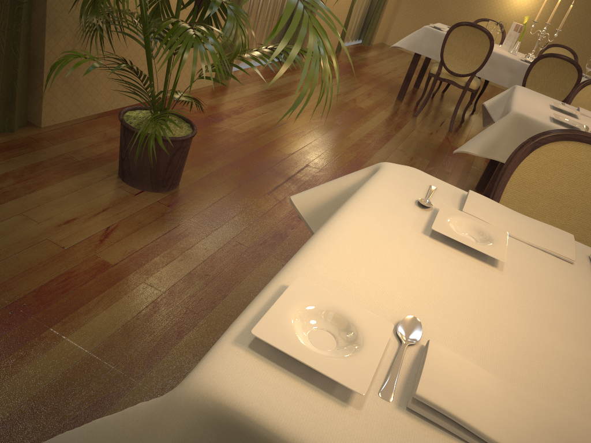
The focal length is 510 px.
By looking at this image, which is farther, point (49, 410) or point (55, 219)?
point (55, 219)

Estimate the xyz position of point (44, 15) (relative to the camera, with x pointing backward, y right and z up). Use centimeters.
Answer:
(-233, -114, 94)

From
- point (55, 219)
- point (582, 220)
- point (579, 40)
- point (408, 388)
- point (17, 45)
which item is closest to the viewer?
point (408, 388)

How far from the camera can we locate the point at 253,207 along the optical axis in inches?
99.4

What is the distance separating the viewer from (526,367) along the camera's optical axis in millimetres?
787

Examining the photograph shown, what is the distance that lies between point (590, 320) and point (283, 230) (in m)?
1.59

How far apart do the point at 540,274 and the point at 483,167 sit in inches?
132

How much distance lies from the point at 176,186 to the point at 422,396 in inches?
79.4

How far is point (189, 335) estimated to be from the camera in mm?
1682

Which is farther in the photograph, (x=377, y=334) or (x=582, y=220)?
(x=582, y=220)

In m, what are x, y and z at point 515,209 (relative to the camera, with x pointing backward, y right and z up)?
(-1.62, 0.70, 0.04)

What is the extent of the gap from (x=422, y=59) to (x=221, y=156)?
6.29 m

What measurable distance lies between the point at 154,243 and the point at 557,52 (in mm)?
5498

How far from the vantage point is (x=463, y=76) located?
15.4ft

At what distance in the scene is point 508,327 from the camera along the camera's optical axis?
2.84ft

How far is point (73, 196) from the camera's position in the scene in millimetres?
2160

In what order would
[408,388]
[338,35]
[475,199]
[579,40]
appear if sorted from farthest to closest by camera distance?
[579,40] > [338,35] > [475,199] > [408,388]

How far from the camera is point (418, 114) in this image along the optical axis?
4.97 m

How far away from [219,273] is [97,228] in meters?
0.52

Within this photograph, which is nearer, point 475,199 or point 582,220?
point 475,199

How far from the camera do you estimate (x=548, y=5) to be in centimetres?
742

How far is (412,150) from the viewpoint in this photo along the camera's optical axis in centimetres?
405

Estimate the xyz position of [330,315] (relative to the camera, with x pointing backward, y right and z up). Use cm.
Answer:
(-73, 5, -13)
